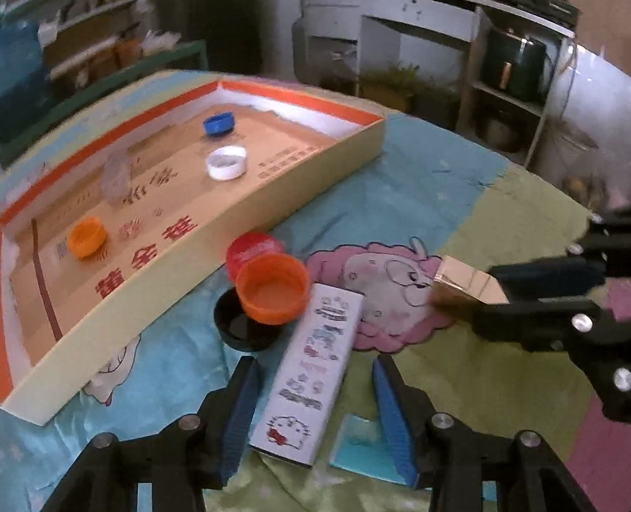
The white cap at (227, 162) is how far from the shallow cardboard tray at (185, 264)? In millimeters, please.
104 mm
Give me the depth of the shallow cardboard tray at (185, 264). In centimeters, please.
13.6 cm
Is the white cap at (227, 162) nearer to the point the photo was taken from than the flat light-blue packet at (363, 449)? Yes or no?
No
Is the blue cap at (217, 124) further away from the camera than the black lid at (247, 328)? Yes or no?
Yes
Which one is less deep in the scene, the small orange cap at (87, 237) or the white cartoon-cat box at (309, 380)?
The white cartoon-cat box
